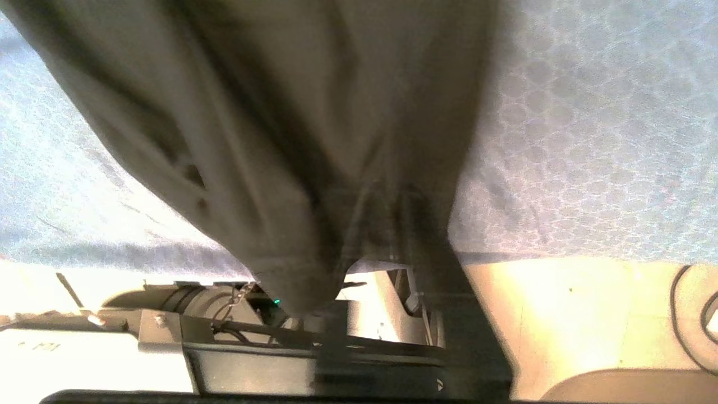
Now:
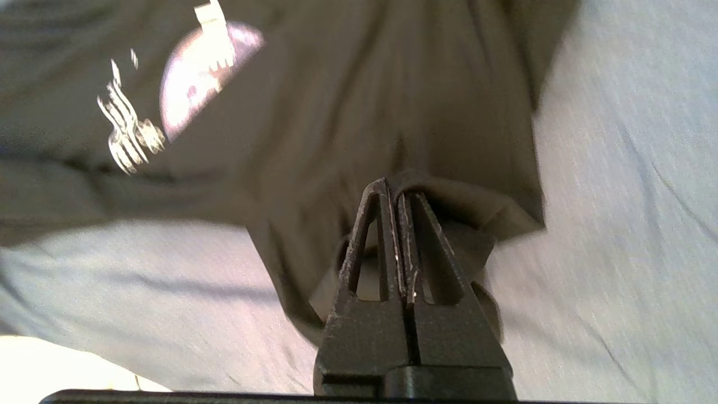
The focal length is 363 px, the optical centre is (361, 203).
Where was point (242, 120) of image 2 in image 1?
out of view
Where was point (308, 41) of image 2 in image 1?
out of view
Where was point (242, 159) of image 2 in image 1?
out of view
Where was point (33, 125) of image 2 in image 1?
out of view
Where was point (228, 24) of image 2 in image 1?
out of view
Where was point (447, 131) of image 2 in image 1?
out of view
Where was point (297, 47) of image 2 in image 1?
out of view
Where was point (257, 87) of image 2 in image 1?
out of view
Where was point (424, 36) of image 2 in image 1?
out of view
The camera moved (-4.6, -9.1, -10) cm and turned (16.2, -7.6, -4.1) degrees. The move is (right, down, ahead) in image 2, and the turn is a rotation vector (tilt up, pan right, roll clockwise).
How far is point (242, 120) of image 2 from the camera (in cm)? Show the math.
Match in image 1: out of view, so can't triangulate
Depth by eye: about 22.9 cm
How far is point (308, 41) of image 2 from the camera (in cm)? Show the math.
Match in image 1: out of view, so can't triangulate
Depth by eye: about 20.2 cm
